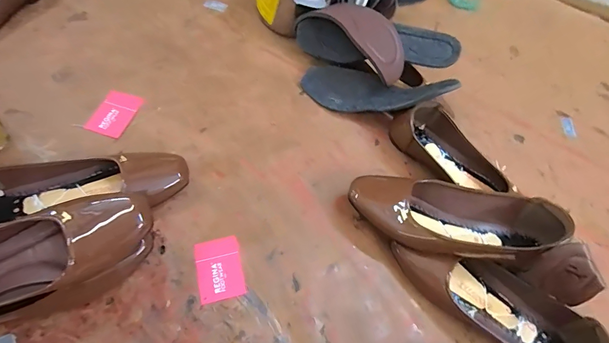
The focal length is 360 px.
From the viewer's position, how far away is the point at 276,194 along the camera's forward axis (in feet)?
1.62

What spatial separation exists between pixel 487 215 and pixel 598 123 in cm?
37.5

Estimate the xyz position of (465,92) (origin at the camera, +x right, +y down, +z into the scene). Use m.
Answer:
(0.284, -0.138, 0.631)

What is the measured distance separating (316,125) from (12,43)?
498 mm

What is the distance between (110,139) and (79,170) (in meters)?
0.07

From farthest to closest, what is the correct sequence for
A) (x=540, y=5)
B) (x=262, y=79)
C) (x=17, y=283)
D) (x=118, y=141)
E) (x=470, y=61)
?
(x=540, y=5), (x=470, y=61), (x=262, y=79), (x=118, y=141), (x=17, y=283)

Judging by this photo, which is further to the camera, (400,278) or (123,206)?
(400,278)

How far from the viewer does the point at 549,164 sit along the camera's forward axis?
0.59m

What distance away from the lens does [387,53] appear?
0.55 metres

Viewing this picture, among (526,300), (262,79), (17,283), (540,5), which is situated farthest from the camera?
(540,5)

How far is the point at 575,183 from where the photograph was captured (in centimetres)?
57.2

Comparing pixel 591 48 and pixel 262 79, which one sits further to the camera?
pixel 591 48

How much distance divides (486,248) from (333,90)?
0.32m

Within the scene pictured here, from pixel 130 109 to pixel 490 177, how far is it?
1.788 ft

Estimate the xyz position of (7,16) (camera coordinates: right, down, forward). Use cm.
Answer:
(-47.6, -24.9, 57.5)

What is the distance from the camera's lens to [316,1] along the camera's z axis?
576 mm

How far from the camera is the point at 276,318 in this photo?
0.42 meters

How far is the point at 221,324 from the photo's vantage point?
40.7 centimetres

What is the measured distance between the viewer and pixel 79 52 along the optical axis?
22.74 inches

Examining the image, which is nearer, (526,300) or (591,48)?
(526,300)

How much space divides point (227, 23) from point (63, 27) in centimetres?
27.2

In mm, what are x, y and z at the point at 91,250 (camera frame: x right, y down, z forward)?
(-216, 80, 364)

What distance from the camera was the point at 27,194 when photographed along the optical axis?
1.482ft
